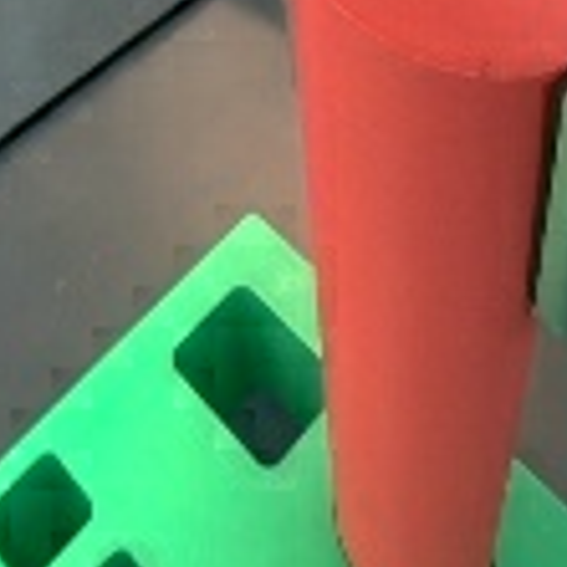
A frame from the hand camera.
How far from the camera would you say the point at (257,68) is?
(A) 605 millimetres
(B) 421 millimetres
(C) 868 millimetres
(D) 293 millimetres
B
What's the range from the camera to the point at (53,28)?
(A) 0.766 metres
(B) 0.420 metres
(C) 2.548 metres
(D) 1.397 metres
B
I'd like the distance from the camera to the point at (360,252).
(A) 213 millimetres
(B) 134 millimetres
B
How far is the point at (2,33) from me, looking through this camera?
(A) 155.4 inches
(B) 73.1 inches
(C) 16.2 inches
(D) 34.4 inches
C
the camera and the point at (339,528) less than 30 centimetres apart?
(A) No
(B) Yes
B
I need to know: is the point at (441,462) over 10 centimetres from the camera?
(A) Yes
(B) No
A
